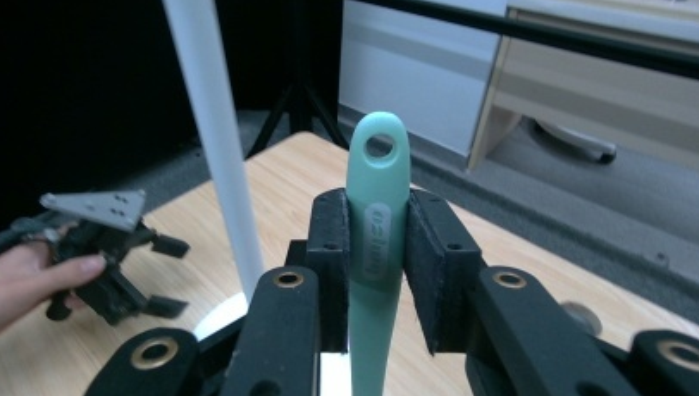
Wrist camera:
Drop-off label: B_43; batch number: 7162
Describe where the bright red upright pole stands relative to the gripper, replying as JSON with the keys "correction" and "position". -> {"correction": "the upright pole is white, not red", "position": "behind the gripper, to the left of the held handle"}
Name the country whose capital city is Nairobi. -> Kenya
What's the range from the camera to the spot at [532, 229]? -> 1383 millimeters
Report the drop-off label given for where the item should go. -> The drop-off label is B_43.
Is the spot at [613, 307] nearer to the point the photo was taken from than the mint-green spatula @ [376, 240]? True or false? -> false
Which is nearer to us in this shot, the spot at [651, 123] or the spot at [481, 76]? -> the spot at [651, 123]
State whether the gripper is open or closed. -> Closed on a green handle
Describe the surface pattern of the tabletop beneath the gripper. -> The tabletop has a light brown wood-grain pattern.
